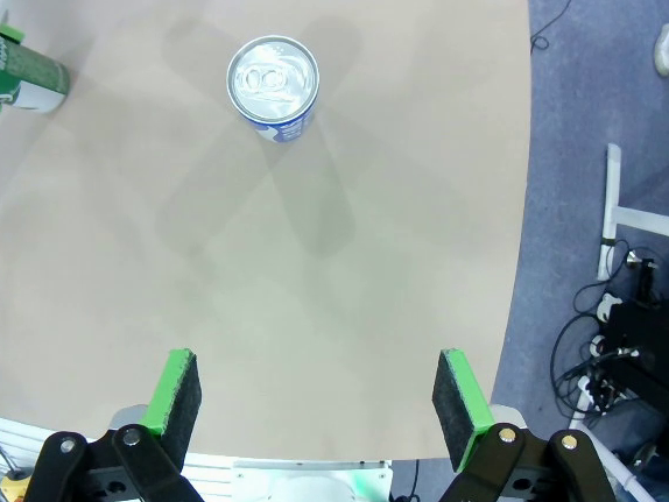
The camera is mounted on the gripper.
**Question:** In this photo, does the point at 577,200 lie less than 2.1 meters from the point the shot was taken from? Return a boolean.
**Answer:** true

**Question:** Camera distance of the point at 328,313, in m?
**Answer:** about 0.393 meters

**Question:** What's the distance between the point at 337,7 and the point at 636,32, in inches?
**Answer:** about 66.5 inches

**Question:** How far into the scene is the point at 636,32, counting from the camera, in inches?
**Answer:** about 49.5 inches

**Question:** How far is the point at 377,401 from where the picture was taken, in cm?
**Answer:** about 41.6 centimeters

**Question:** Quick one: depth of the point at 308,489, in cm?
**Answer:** about 55.7 centimeters

